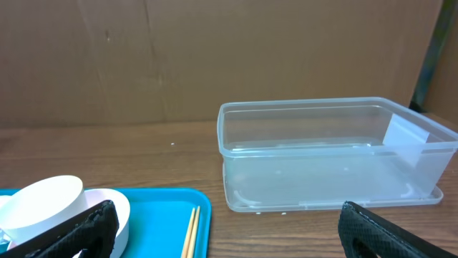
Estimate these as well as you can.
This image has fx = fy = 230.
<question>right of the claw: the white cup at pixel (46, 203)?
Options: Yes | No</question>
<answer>No</answer>
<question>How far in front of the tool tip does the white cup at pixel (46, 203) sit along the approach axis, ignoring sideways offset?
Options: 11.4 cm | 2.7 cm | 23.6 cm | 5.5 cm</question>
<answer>11.4 cm</answer>
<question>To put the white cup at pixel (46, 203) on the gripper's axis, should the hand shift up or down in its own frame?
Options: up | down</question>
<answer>down</answer>
